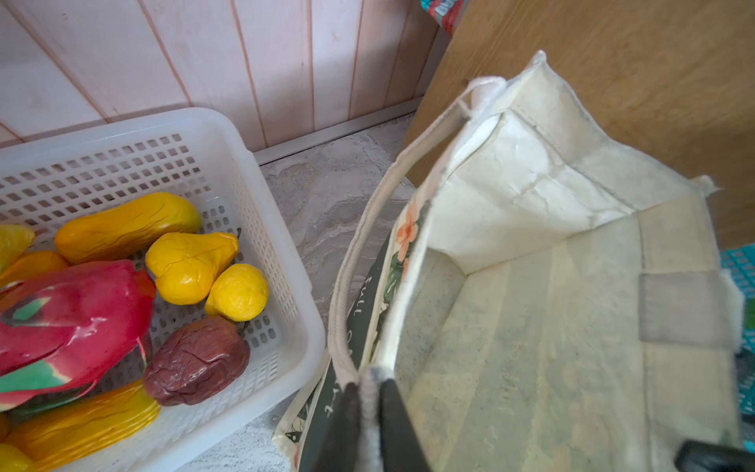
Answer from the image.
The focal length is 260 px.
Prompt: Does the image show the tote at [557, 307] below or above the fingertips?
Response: In the image, the tote at [557, 307] is above the fingertips.

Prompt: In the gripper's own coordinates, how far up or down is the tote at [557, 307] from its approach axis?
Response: The gripper should go 2.1 in down.

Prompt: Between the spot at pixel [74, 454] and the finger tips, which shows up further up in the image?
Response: The finger tips are further up in the image.

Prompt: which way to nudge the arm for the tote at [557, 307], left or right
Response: Going by the photo, right.

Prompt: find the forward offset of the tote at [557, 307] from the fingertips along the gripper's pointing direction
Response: Looks like 4.3 in.

